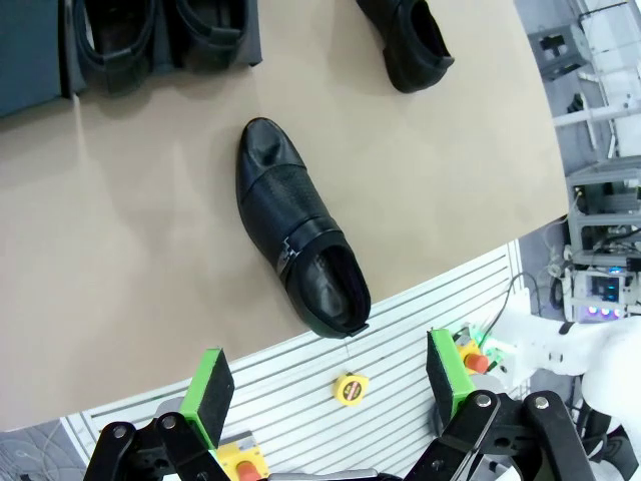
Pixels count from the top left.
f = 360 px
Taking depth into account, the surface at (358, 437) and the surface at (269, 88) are 63.2cm apart.
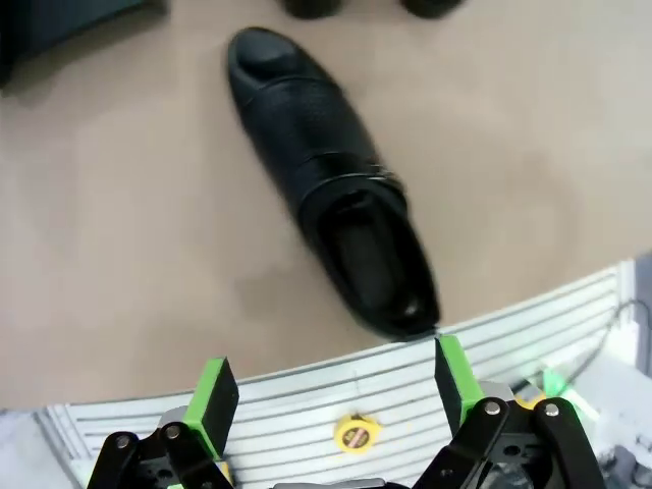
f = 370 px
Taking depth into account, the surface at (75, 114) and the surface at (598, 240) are 56.8cm apart.
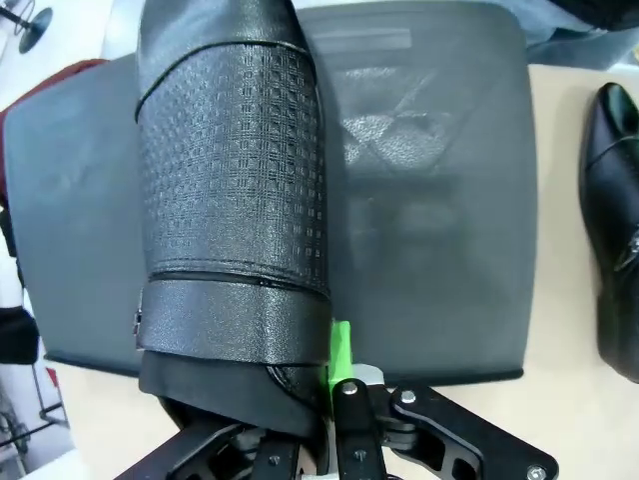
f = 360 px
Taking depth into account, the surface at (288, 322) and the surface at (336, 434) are 3.4cm apart.
